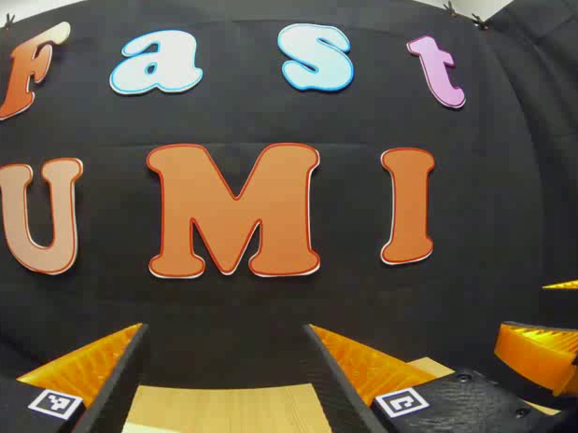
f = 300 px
**Question:** The wooden table at column 253, row 418 — depth? I need it in inches.
**Answer:** roughly 18.6 in

**Question:** Check: the spot at pixel column 68, row 125 nearer than 40 in to camera?
**Answer:** yes

**Question:** How far away from the viewer does the spot at pixel column 356, row 91 sit? I need it in inches.
**Answer:** roughly 22.6 in

**Question:** Estimate the camera's range to the spot at pixel column 461, row 209. I need it in inches.
**Answer:** roughly 25.9 in

**Question:** Which is the more distant of the spot at pixel column 177, row 3 and the spot at pixel column 133, row 337?
**Answer:** the spot at pixel column 177, row 3

**Question:** How far does the wooden table at column 253, row 418 sit from the spot at pixel column 461, row 209? I need it in inches.
**Answer:** roughly 27.9 in

**Question:** How long would a straight line from the spot at pixel column 68, row 125 to the spot at pixel column 356, row 91 be? I need it in inches.
**Answer:** roughly 23.8 in

